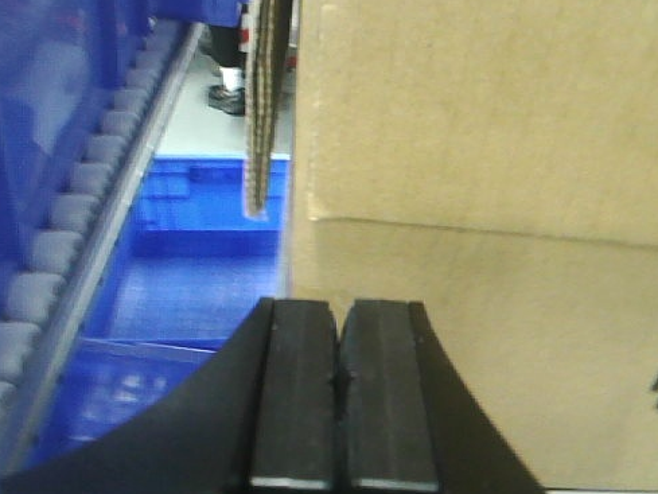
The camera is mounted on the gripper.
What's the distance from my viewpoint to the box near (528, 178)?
I'd say 6.8 inches.
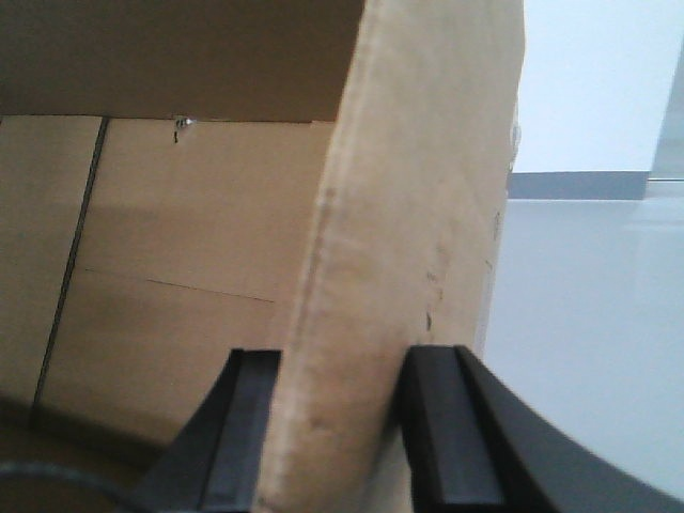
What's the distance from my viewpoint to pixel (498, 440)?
I'd say 3.0 inches.
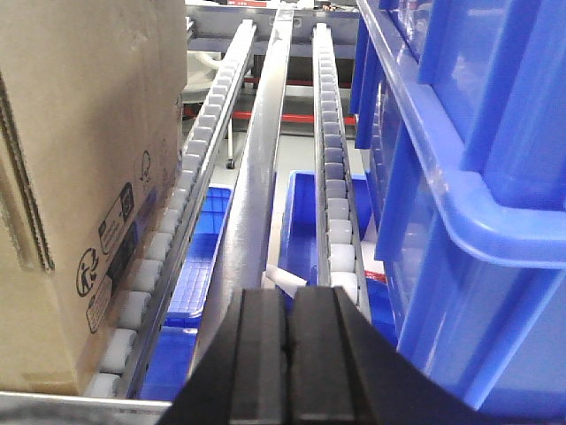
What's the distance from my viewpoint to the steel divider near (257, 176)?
I'd say 18.6 inches.
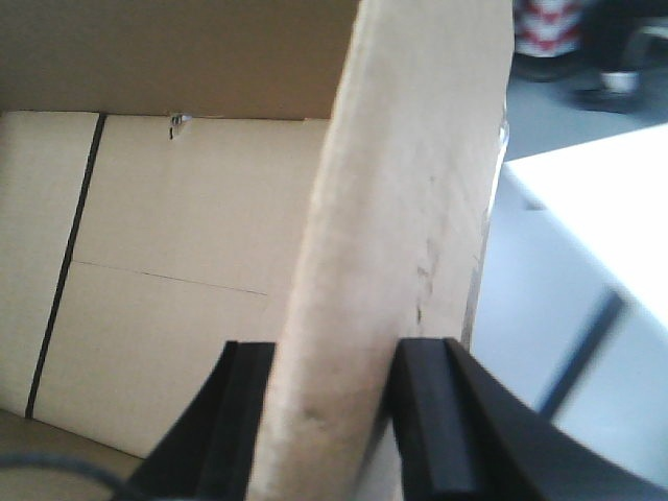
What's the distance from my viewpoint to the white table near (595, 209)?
I'd say 30.0 inches.
